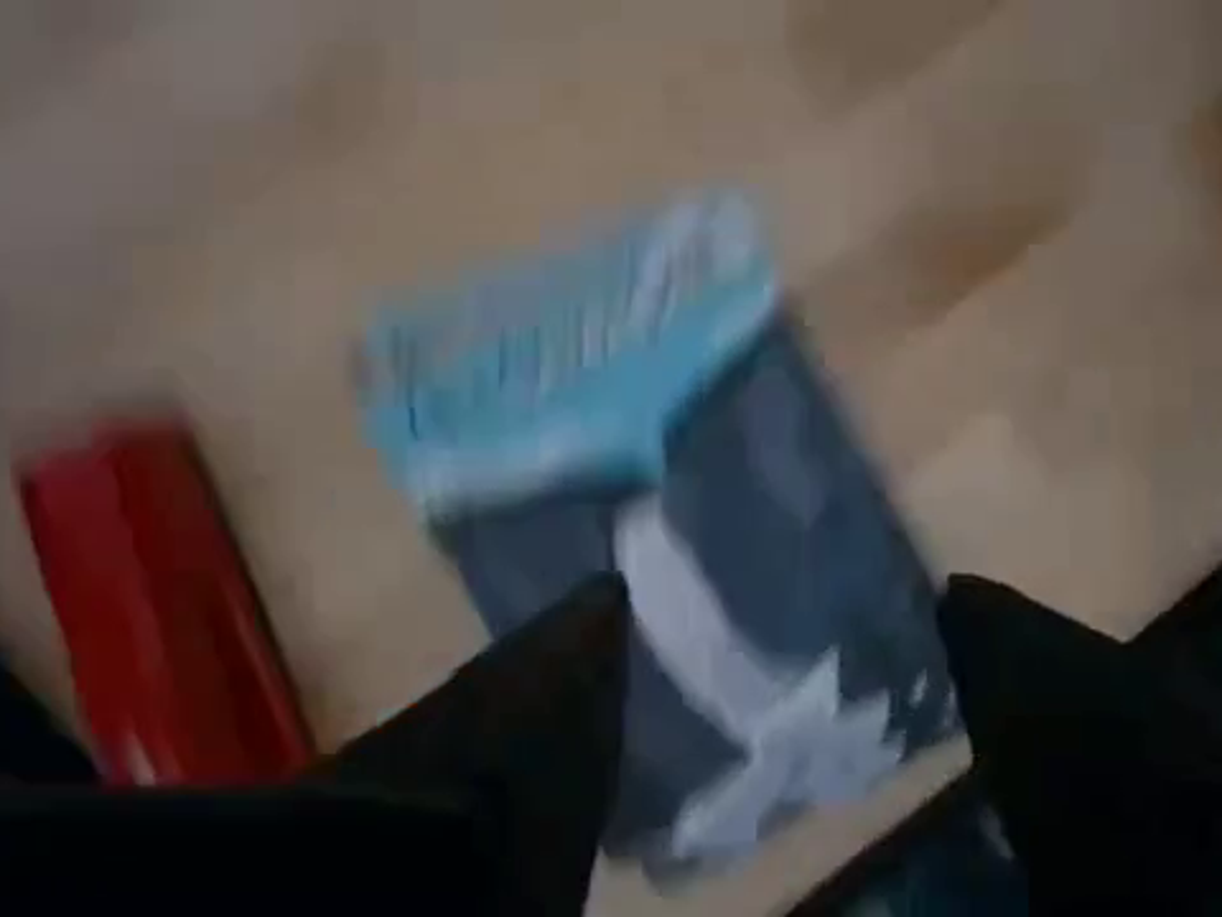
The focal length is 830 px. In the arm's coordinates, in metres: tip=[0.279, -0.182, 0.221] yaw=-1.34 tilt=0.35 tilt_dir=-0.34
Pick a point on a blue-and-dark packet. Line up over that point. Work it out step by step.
Blue-and-dark packet: pixel (681, 533)
Where the gripper would land: (630, 487)
Offset right in the image ≈ 0.019 m
Offset up in the image ≈ -0.017 m
Image right, in the arm's axes = (cos(yaw), sin(yaw)) = (cos(-1.34), sin(-1.34)) = (0.229, -0.973)
Image up, in the arm's axes = (-sin(yaw), cos(yaw)) = (0.973, 0.229)
Move = offset right * image right + offset up * image up = 0.019 * (0.229, -0.973) + (-0.017) * (0.973, 0.229) = (-0.012, -0.022) m
Target = tip + move = (0.279, -0.182) + (-0.012, -0.022) = (0.267, -0.204) m
Length of the move = sqrt((-0.012)^2 + (-0.022)^2) = 0.025 m
Lined up before the move (within 0.02 m)? 0.025 >= 0.02, so no
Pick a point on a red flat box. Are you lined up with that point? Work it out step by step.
Red flat box: pixel (131, 599)
Where the gripper would land: (630, 487)
Offset right in the image ≈ -0.166 m
Offset up in the image ≈ -0.032 m
Image right, in the arm's axes = (cos(yaw), sin(yaw)) = (cos(-1.34), sin(-1.34)) = (0.229, -0.973)
Image up, in the arm's axes = (-sin(yaw), cos(yaw)) = (0.973, 0.229)
Move = offset right * image right + offset up * image up = -0.166 * (0.229, -0.973) + (-0.032) * (0.973, 0.229) = (-0.069, 0.154) m
Target = tip + move = (0.279, -0.182) + (-0.069, 0.154) = (0.210, -0.028) m
Length of the move = sqrt((-0.069)^2 + 0.154^2) = 0.169 m
Lined up (within 0.02 m)? 0.169 >= 0.02, so no
